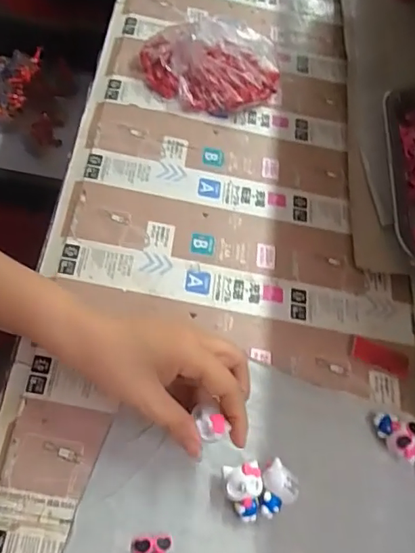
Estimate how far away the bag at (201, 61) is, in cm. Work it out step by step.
Edges: (139, 51), (279, 86)
Actual size ≈ 14.1 cm
Apparent size = √((279 − 139)² + (86 − 51)²) = 144 px
Focal length ≈ 500 px
Distance = focal length × actual size / apparent size = 500 × 14.1 / 144 = 49.0 cm
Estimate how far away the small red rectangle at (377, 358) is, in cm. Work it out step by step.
Edges: (351, 345), (409, 366)
Actual size ≈ 4.9 cm
Apparent size = √((409 − 351)² + (366 − 345)²) = 62 px
Distance = focal length × actual size / apparent size = 500 × 4.9 / 62 = 39.5 cm
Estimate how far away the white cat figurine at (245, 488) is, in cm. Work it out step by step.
Edges: (241, 464), (251, 521)
Actual size ≈ 3.9 cm
Apparent size = √((251 − 241)² + (521 − 464)²) = 58 px
Distance = focal length × actual size / apparent size = 500 × 3.9 / 58 = 33.6 cm
